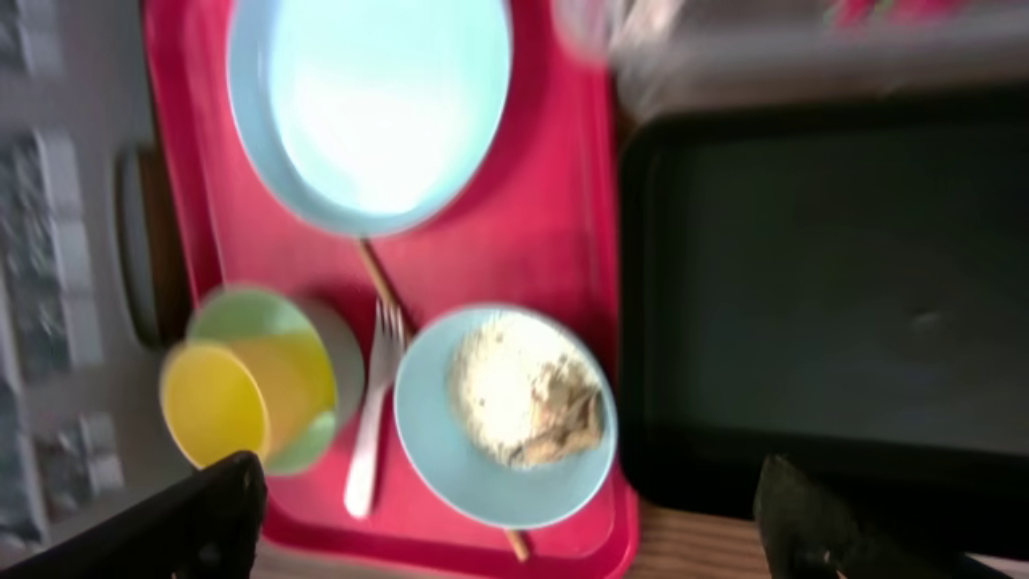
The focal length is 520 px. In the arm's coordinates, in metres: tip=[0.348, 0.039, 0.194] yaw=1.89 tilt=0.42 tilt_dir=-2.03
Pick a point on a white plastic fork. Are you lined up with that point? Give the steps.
White plastic fork: pixel (391, 338)
Going straight down, the gripper lands at: (616, 314)
Gap right in the image ≈ -0.143 m
Gap up in the image ≈ -0.030 m
Image right, in the arm's axes = (cos(yaw), sin(yaw)) = (cos(1.89), sin(1.89)) = (-0.314, 0.949)
Image up, in the arm's axes = (-sin(yaw), cos(yaw)) = (-0.949, -0.314)
Move = gap right · image right + gap up · image up = -0.143 · (-0.314, 0.949) + (-0.030) · (-0.949, -0.314) = (0.073, -0.126) m
Target = tip + move = (0.348, 0.039) + (0.073, -0.126) = (0.421, -0.087) m
Distance to move = √(0.073² + (-0.126)²) = 0.146 m
Lined up (within 0.02 m)? 0.146 ≥ 0.02, so no
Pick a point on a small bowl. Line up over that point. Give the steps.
Small bowl: pixel (508, 497)
Going straight down, the gripper lands at: (616, 314)
Gap right in the image ≈ -0.058 m
Gap up in the image ≈ -0.112 m
Image right, in the arm's axes = (cos(yaw), sin(yaw)) = (cos(1.89), sin(1.89)) = (-0.314, 0.949)
Image up, in the arm's axes = (-sin(yaw), cos(yaw)) = (-0.949, -0.314)
Move = gap right · image right + gap up · image up = -0.058 · (-0.314, 0.949) + (-0.112) · (-0.949, -0.314) = (0.124, -0.020) m
Target = tip + move = (0.348, 0.039) + (0.124, -0.020) = (0.472, 0.019) m
Distance to move = √(0.124² + (-0.020)²) = 0.126 m
Lined up already (within 0.02 m)? 0.126 ≥ 0.02, so no
